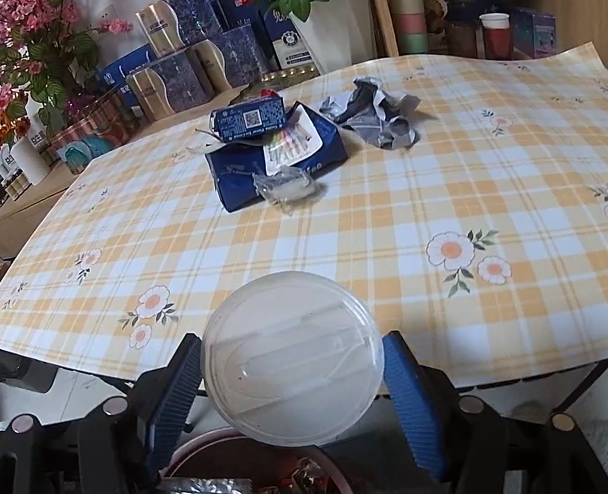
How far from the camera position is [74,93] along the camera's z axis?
0.893m

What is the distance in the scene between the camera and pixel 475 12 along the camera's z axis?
64.0 cm

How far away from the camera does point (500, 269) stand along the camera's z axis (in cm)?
22.1

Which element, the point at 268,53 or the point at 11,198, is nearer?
the point at 268,53

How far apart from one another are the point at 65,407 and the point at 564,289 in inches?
48.83

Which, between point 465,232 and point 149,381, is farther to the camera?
point 465,232

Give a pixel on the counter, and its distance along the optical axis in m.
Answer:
[458, 188], 0.293 m

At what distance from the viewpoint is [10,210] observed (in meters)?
0.996

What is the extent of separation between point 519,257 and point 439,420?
0.207 metres

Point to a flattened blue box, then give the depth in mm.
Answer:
(281, 155), 370 mm

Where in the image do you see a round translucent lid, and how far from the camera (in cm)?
(292, 359), 11.7 cm

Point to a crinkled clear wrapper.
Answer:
(288, 185)

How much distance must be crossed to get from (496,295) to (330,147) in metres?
0.225

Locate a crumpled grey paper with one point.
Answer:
[375,114]

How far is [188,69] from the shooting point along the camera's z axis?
0.765 metres

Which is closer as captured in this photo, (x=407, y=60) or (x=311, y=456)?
(x=311, y=456)

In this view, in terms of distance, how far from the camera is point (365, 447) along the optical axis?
573mm

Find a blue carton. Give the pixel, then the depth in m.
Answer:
(246, 120), 0.379 m

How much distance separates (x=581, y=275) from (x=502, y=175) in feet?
0.445

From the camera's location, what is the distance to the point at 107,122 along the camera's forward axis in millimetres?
776

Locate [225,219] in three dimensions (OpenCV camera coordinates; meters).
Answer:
(-0.084, -0.030, 0.358)

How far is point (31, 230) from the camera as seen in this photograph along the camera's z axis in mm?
1047

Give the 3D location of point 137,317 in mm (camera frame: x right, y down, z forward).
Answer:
(-158, 67, 291)
